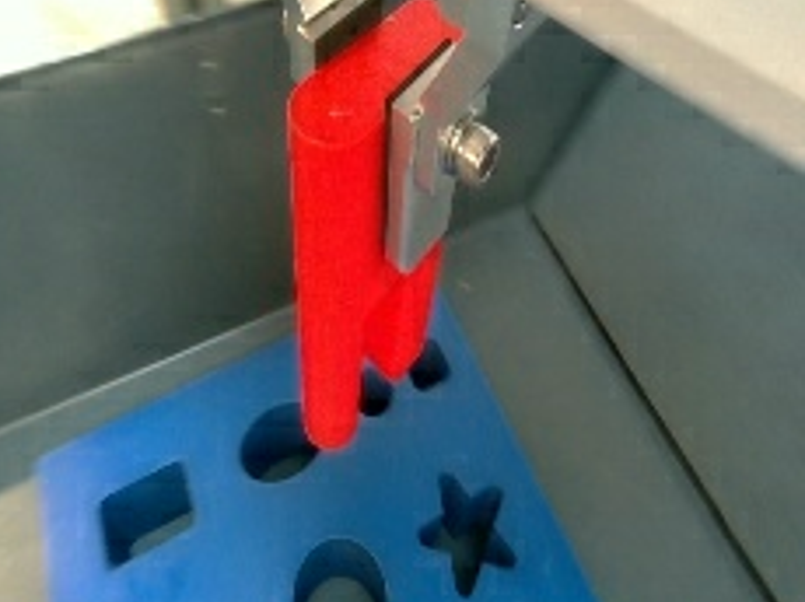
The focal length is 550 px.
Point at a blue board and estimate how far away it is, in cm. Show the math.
Position in the image: (187, 558)
Opposite edges: (51, 574), (557, 534)
Span in pixels = sqrt((557 - 51)^2 + (574 - 534)^2) = 508 px
Actual span ≈ 23.6 cm
Distance from the camera = focal length * actual span / span in pixels = 550 * 23.6 / 508 = 25.6 cm
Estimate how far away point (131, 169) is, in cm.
29.5
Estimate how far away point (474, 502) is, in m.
0.27
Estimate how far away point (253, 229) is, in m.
0.34
